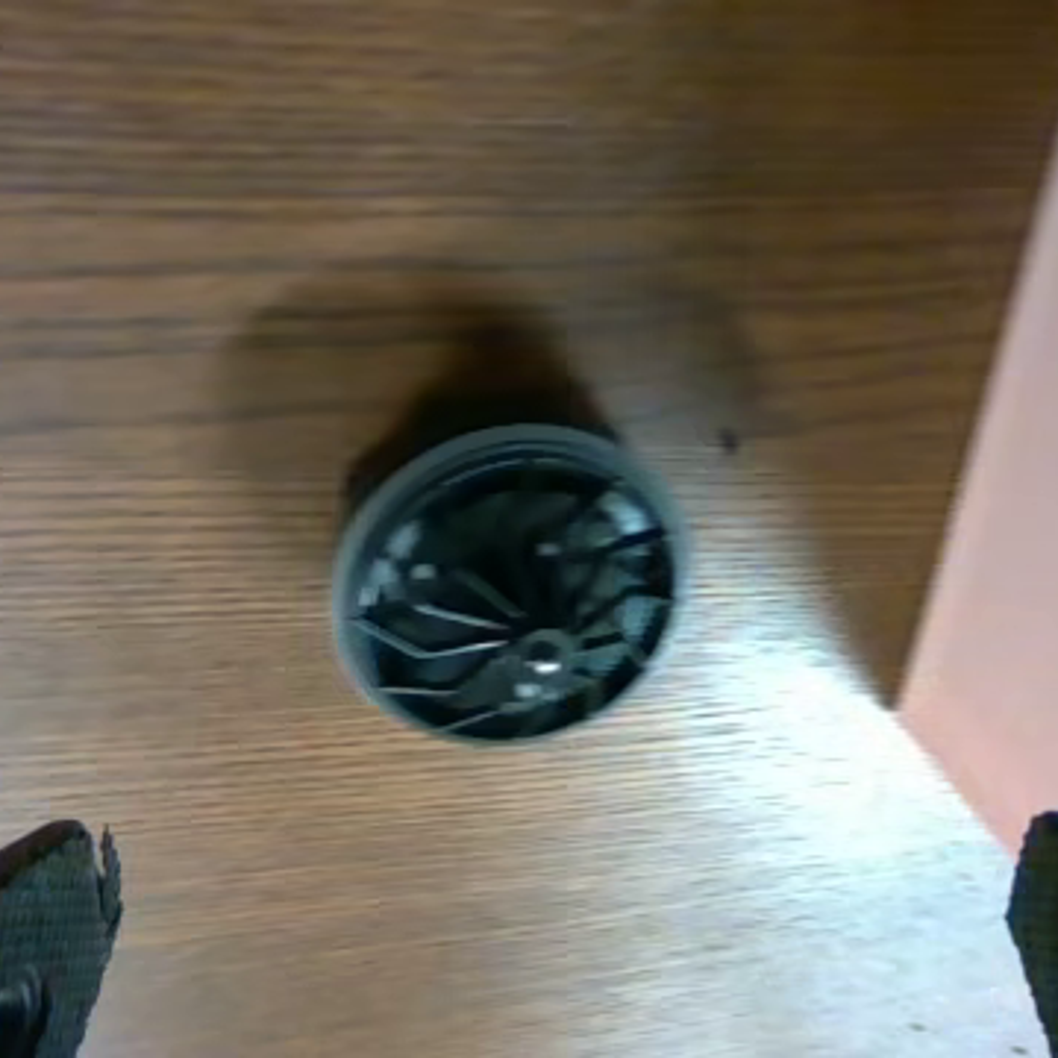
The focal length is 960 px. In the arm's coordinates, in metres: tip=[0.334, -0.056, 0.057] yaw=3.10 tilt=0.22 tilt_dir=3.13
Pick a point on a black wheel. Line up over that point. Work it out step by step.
Black wheel: at (512, 553)
Where the gripper would land: (496, 619)
Error right in the image ≈ 0.003 m
Error up in the image ≈ 0.010 m
Image right, in the arm's axes = (cos(yaw), sin(yaw)) = (cos(3.10), sin(3.10)) = (-0.999, 0.042)
Image up, in the arm's axes = (-sin(yaw), cos(yaw)) = (-0.042, -0.999)
Move = error right × image right + error up × image up = 0.003 × (-0.999, 0.042) + 0.010 × (-0.042, -0.999) = (-0.003, -0.010) m
Goal = tip + move = (0.334, -0.056) + (-0.003, -0.010) = (0.331, -0.066) m
Length of the move = √((-0.003)² + (-0.010)²) = 0.010 m
Lined up before the move (within 0.02 m)? 0.010 < 0.02, so yes
